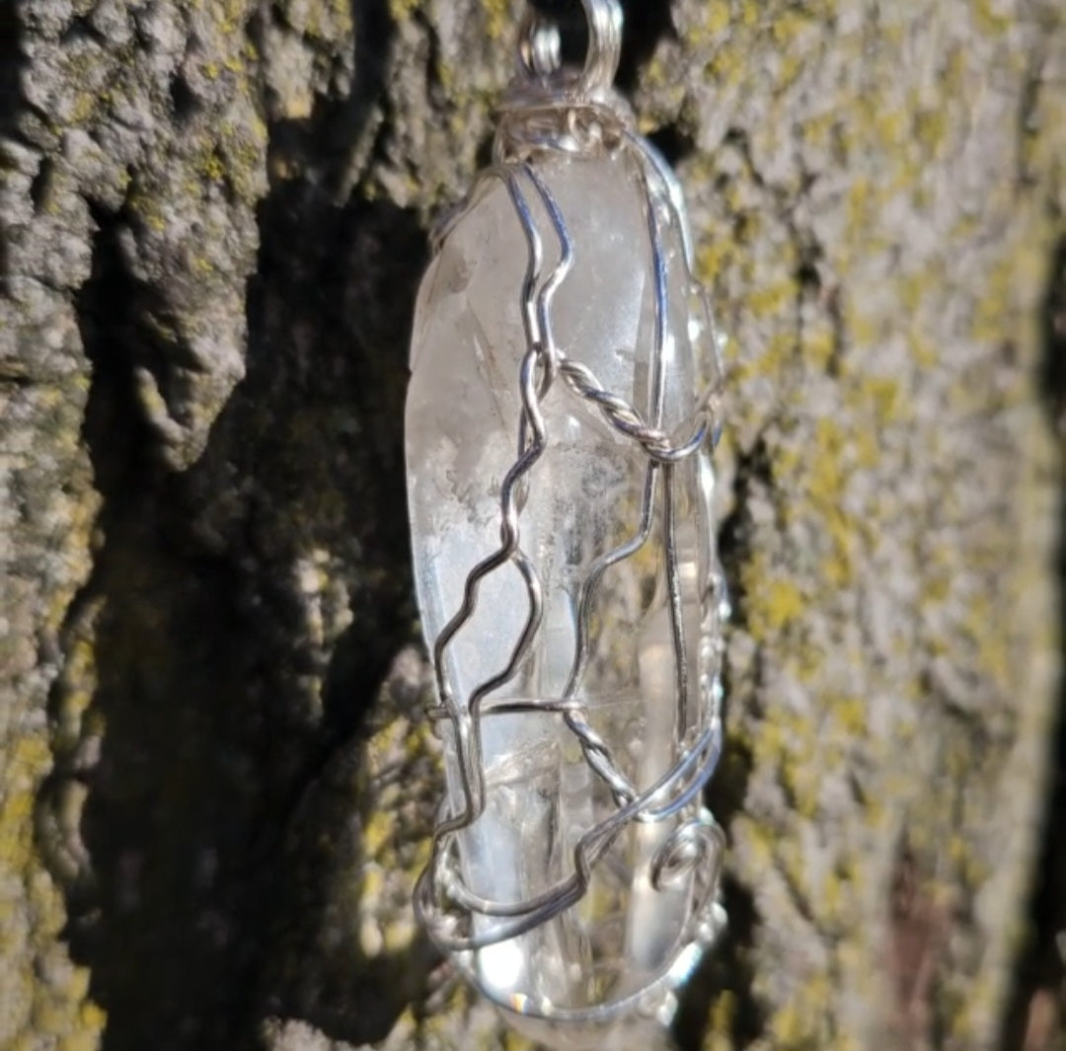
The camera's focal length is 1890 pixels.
A gripper closing on the necklace pendant at <571, 567> needs an opening of about 0.6 in.
The span of the necklace pendant at <571, 567> along its longest direction is 2.2 in.
